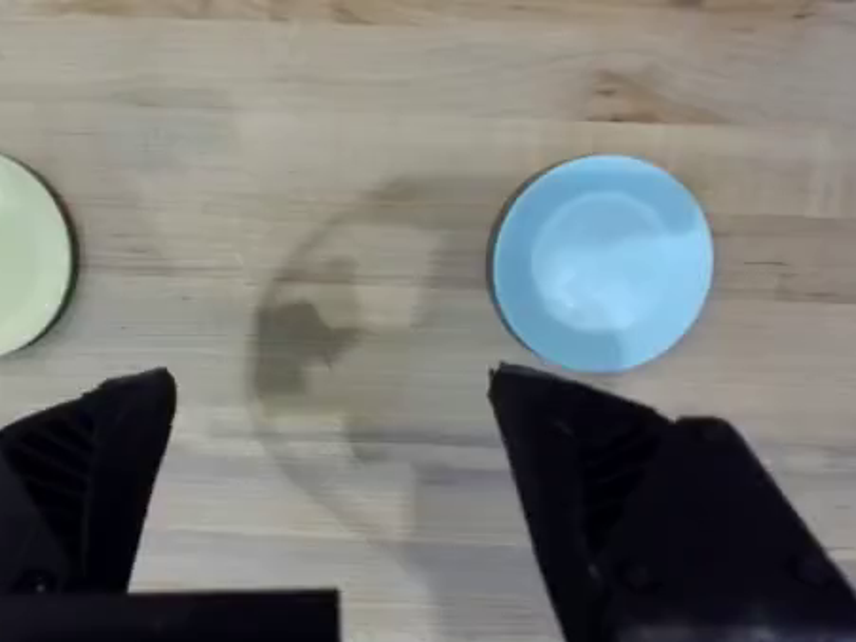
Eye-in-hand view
Input: I need the width of the blue plate. Use cm. Round it.
Output: 12 cm
Input: What depth would a depth sensor at the camera report for the blue plate in cm? Round it.
Output: 37 cm
